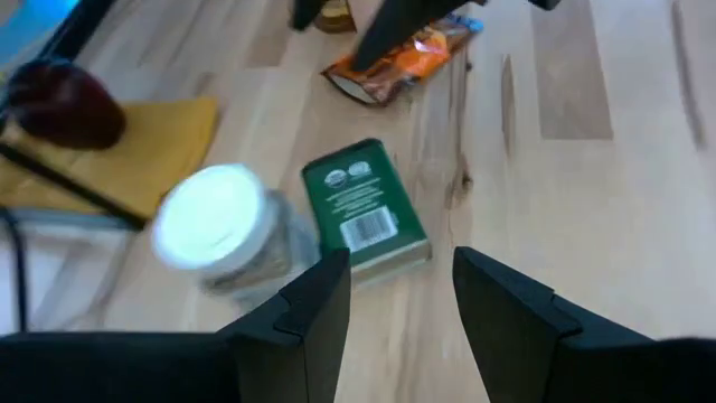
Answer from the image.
To get the white-lidded jar out of the picture by the shortest sideways route, do I slide it left or right?
A: right
B: left
Answer: B
As the camera sees it, are both 'the gripper isn't left of the white-lidded jar' and 'the white-lidded jar isn't right of the gripper' true?
A: no
B: yes
Answer: B
Which side of the image is free of the yellow cloth at (132, 171), right or left?
A: left
B: right
Answer: B
If the arm drove the camera straight at either of the white-lidded jar or the orange-brown foil packet at (414, 61) at the same speed, which would leave more time to stop before impact?
A: the white-lidded jar
B: the orange-brown foil packet
Answer: B
If the two were slid sideways, each keeping its distance from the camera, until they overlapped in the picture, which of the white-lidded jar or the orange-brown foil packet at (414, 61) would be on top?
A: the white-lidded jar
B: the orange-brown foil packet
Answer: A
